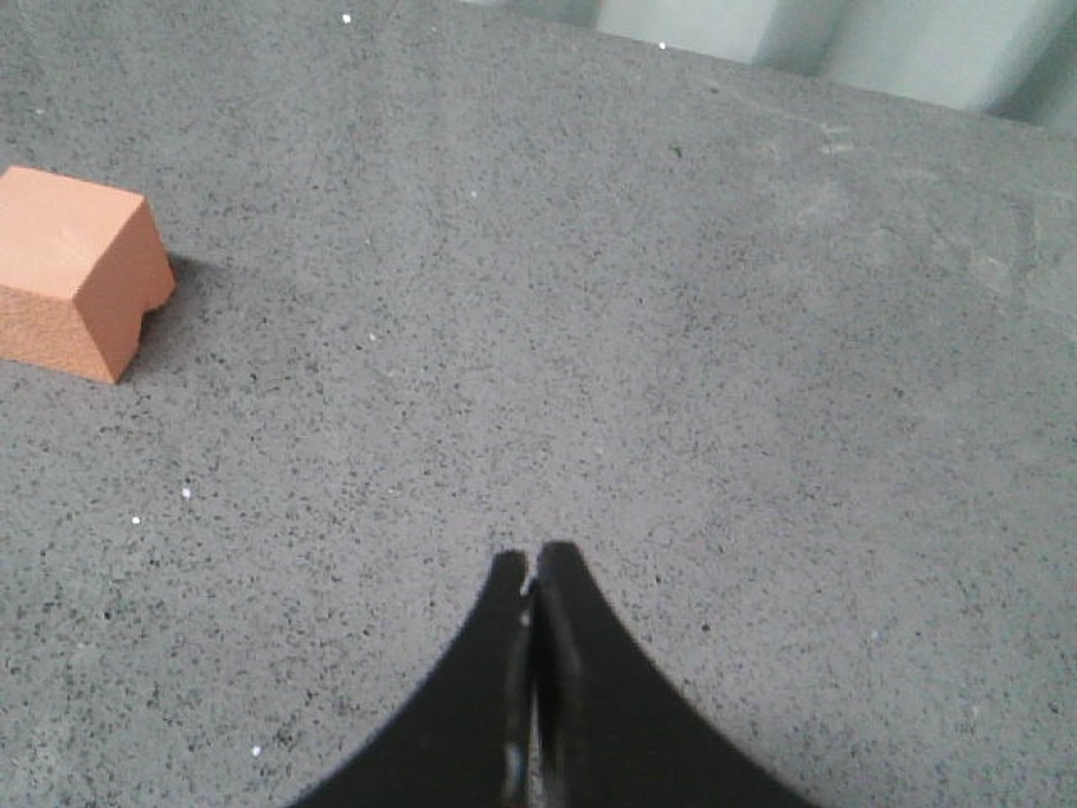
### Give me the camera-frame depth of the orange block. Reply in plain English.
333 mm, roughly.

